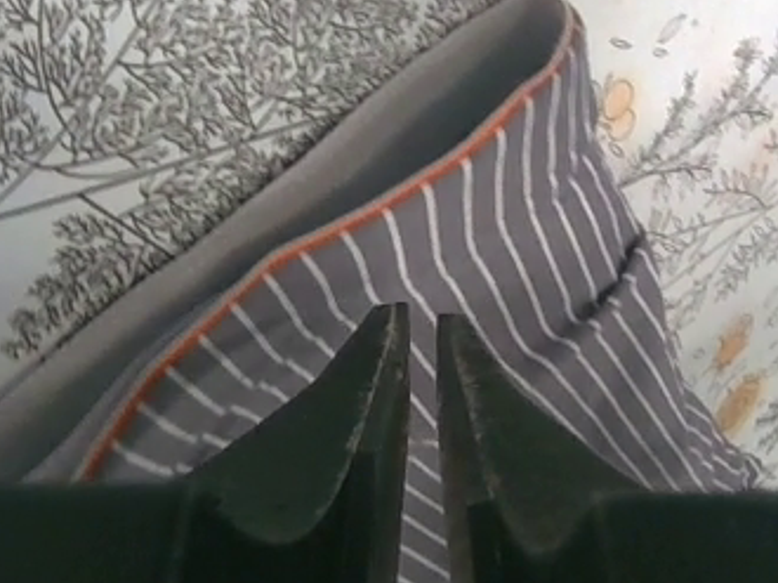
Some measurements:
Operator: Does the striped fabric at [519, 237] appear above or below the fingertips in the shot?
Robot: above
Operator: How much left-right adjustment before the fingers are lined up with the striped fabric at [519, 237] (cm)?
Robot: right 2.1 cm
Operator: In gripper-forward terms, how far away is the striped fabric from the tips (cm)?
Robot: 4.3 cm
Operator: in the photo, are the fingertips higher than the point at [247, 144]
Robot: no
